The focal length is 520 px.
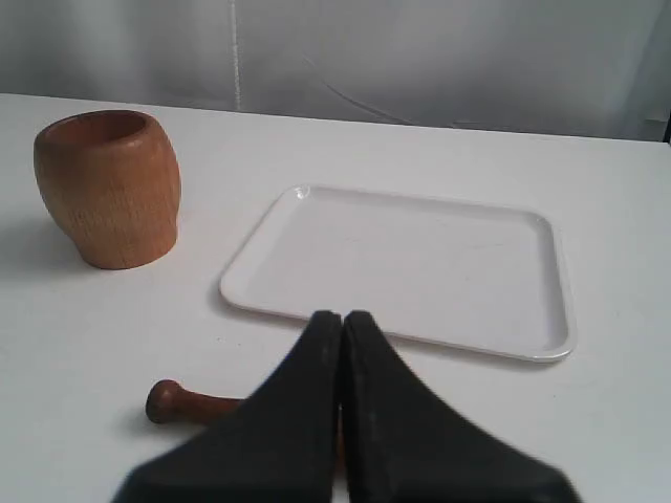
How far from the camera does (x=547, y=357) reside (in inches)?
13.83

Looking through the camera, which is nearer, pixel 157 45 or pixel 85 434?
pixel 85 434

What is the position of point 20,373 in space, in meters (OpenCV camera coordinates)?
(-0.208, 0.094, 0.345)

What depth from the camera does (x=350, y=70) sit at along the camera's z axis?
78.2 centimetres

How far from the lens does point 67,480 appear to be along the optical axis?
0.281 m

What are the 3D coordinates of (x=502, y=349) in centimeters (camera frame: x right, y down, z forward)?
(11.6, 8.2, 35.9)

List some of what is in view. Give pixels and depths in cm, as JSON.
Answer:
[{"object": "mortar", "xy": [107, 190], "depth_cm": 38.7}]

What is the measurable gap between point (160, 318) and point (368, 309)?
15.7 centimetres

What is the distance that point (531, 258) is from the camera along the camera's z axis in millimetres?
454

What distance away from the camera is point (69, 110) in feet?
2.474

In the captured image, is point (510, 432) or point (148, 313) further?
point (148, 313)

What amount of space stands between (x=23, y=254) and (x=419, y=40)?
567mm

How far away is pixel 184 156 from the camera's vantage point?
24.67 inches

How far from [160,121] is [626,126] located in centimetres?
66.0

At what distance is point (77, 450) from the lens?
0.975 ft

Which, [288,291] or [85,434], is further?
[288,291]

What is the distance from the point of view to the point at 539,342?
1.210 feet

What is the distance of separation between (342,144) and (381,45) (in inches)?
7.55
